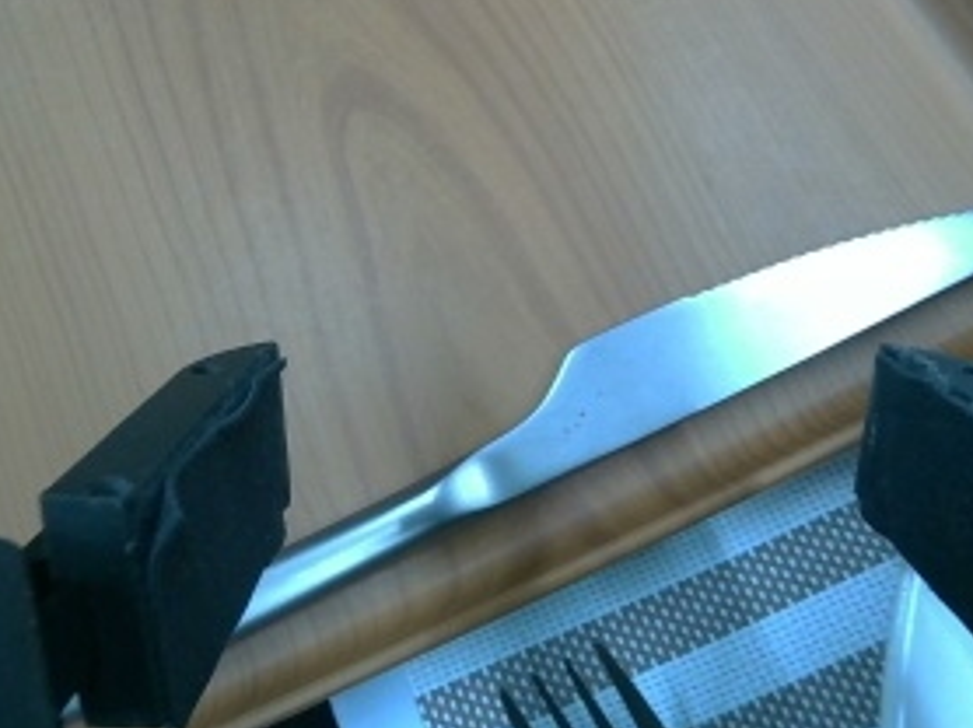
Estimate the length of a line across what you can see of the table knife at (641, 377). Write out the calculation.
Real size ≈ 2.0 cm
Opposite edges: (617, 326), (664, 423)
Apparent size = √((664 - 617)² + (423 - 326)²) = 108 px
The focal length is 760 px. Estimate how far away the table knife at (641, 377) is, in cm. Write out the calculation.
Depth = focal length · real size / apparent size = 760 · 2.0 / 108 = 14.1 cm
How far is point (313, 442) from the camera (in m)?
0.149
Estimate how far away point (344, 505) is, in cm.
14.4
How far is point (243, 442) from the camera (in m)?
0.082
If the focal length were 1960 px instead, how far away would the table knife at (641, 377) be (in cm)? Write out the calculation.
Depth = focal length · real size / apparent size = 1960 · 2.0 / 108 = 36.3 cm
